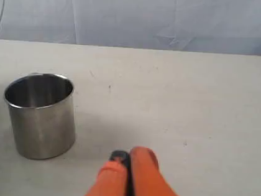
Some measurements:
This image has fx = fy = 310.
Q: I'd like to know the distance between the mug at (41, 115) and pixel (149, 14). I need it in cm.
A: 43.7
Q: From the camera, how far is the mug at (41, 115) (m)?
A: 0.359
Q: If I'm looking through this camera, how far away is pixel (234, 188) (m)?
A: 0.364
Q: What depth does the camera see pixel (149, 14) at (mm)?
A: 709
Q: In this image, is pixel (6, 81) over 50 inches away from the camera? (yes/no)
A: No
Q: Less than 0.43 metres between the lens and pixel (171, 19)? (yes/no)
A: No
